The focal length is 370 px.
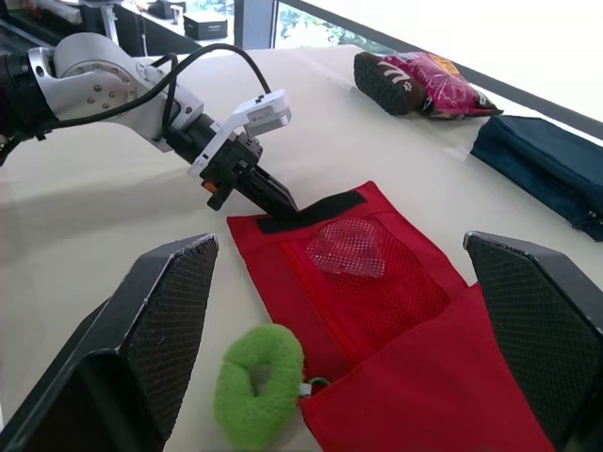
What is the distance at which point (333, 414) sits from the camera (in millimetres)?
215

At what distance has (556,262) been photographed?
73mm

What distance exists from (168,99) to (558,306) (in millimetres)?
316

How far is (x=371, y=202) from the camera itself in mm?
402

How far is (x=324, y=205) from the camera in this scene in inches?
15.47

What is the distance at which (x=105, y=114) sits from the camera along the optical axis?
0.958 ft

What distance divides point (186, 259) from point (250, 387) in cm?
18.6

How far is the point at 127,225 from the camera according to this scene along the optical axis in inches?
13.47

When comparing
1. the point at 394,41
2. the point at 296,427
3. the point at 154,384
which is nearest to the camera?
the point at 154,384

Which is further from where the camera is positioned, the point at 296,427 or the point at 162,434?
the point at 296,427

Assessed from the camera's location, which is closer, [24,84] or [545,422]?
[545,422]

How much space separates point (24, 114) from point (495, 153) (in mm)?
534

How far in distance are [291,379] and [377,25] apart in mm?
969

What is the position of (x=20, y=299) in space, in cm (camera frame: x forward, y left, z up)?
(27.4, 21.4, -5.6)

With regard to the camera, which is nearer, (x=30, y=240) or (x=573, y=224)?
(x=30, y=240)

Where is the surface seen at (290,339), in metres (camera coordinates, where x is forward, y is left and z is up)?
(0.257, 0.010, -0.079)

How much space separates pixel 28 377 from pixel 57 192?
0.194 metres

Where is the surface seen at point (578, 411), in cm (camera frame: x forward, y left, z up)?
(6.2, -4.7, -3.2)

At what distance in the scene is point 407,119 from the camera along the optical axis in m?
0.599

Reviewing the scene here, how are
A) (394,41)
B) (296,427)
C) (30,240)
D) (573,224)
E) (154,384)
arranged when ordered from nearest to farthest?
(154,384) < (296,427) < (30,240) < (573,224) < (394,41)

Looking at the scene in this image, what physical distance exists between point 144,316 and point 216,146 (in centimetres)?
28.3

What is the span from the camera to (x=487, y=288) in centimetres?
9.2

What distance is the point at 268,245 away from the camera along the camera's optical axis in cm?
33.9
